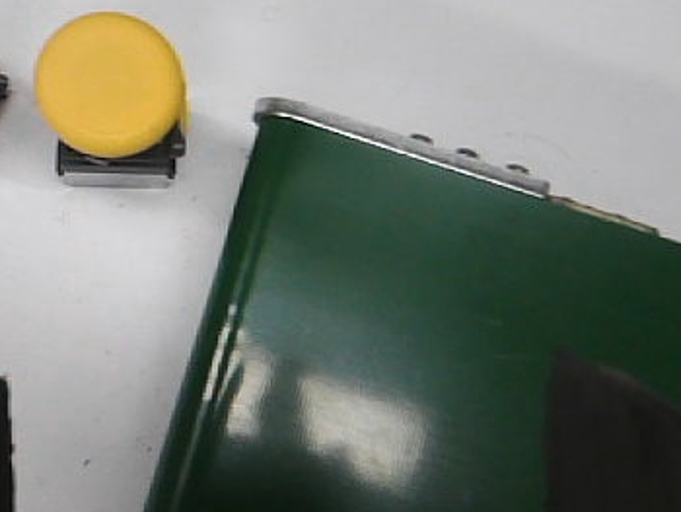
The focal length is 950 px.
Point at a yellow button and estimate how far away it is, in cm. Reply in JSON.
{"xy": [109, 80], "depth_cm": 24.6}
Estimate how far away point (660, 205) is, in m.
0.337
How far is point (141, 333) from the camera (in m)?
0.309
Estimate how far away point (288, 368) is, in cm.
24.5
